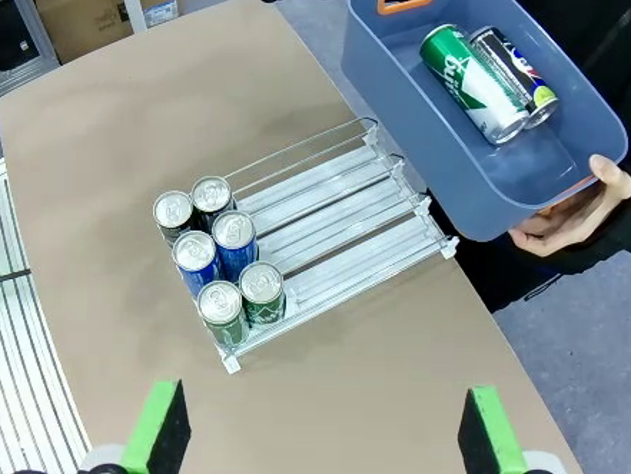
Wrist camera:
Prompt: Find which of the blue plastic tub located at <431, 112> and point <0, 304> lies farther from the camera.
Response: Point <0, 304>.

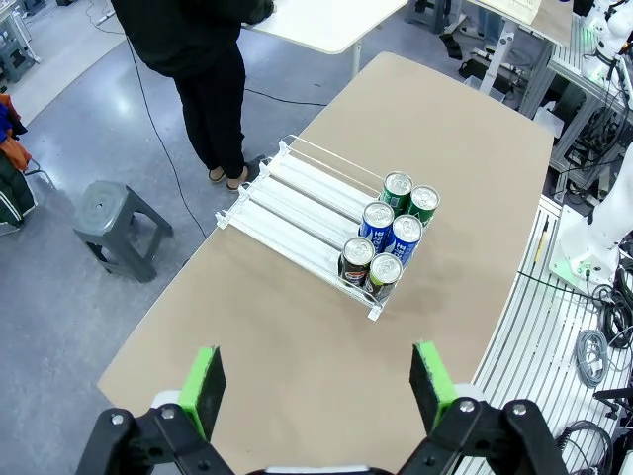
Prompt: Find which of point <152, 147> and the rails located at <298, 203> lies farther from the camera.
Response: Point <152, 147>.

